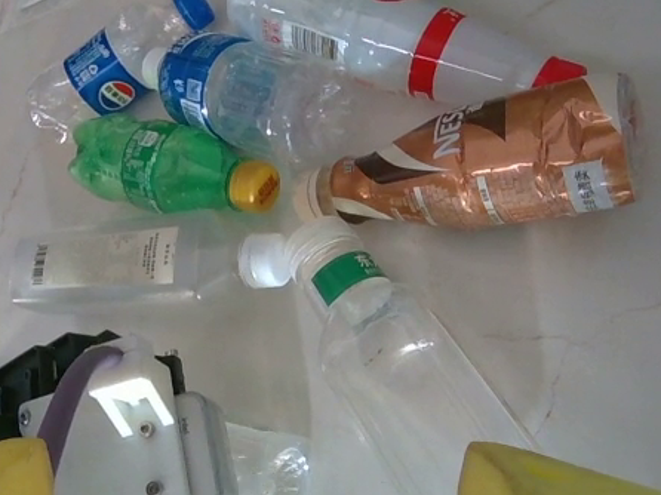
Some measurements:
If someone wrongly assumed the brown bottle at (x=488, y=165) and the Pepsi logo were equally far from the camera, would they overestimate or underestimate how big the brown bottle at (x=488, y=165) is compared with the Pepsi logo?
overestimate

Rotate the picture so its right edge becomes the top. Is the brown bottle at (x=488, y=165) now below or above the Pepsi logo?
above

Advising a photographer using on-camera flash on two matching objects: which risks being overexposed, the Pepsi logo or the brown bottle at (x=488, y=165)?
the brown bottle

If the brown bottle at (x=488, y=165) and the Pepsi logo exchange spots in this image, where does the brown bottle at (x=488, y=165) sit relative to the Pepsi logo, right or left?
left

